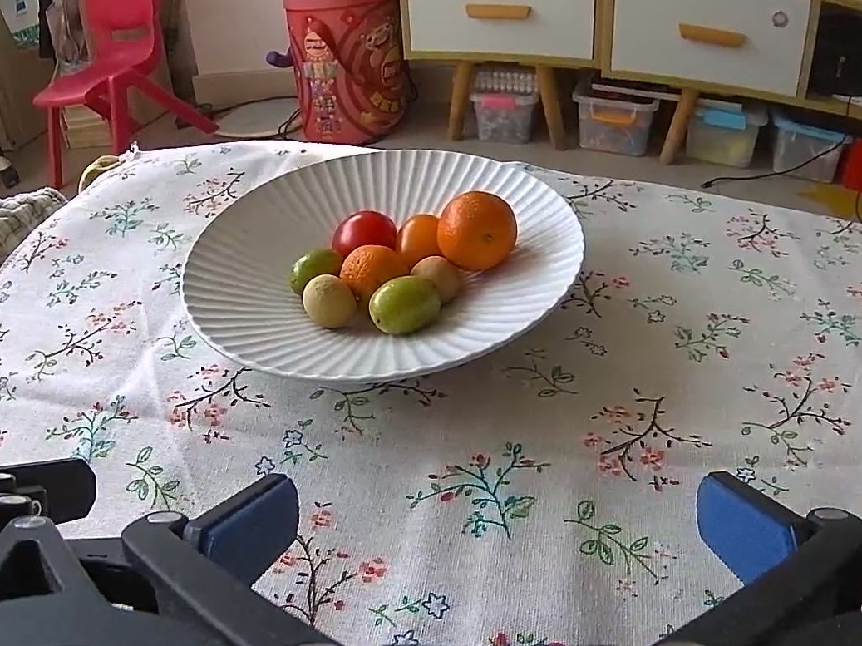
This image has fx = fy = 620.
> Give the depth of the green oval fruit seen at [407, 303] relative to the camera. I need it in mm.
284 mm
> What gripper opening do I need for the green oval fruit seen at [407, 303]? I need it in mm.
33 mm
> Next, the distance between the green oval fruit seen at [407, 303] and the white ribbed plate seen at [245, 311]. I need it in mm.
83 mm
